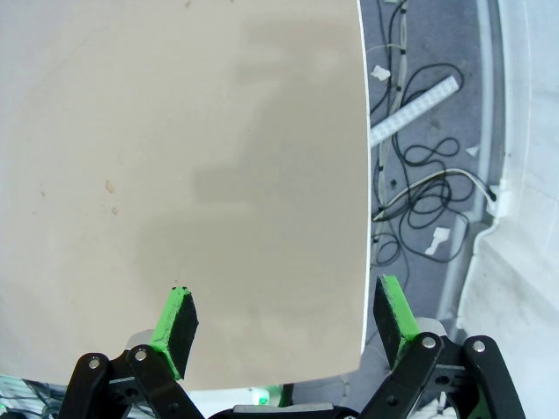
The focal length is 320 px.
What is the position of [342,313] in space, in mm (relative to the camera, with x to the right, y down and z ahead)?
(70, 116, 337)

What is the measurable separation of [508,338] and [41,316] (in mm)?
1552

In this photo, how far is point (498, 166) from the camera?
1.217 metres

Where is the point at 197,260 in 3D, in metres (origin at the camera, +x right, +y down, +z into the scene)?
(-0.076, 0.048, 0.288)

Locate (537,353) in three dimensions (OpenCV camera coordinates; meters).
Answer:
(1.005, 0.553, 0.849)

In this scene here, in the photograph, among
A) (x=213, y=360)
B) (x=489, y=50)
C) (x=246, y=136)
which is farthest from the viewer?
(x=489, y=50)

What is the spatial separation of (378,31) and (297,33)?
3.294 ft

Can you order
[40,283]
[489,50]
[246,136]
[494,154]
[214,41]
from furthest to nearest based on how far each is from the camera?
[494,154] → [489,50] → [40,283] → [246,136] → [214,41]

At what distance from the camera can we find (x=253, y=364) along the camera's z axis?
1.173 feet

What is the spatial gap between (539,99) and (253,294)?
122.5cm

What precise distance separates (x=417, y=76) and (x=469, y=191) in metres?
0.590

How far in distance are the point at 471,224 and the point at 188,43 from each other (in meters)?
1.537

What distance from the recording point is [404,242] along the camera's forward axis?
4.449ft

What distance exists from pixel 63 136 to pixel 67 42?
8.2 centimetres

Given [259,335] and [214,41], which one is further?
[259,335]

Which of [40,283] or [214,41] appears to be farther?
[40,283]

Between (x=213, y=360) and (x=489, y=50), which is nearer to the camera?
(x=213, y=360)

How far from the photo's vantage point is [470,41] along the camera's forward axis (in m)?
1.022

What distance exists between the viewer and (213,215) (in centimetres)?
27.1

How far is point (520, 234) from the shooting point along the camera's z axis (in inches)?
40.61

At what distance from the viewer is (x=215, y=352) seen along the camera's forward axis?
1.120 ft

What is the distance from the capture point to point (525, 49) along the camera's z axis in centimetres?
84.8

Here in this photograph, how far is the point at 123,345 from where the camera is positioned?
1.067ft
